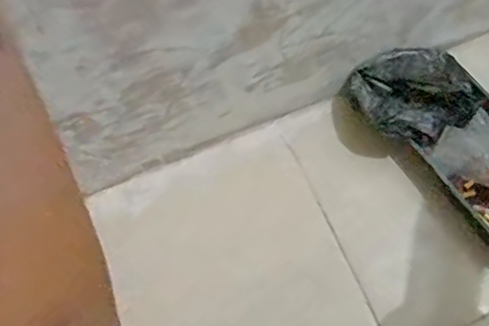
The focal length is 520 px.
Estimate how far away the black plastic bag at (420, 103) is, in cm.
78.0
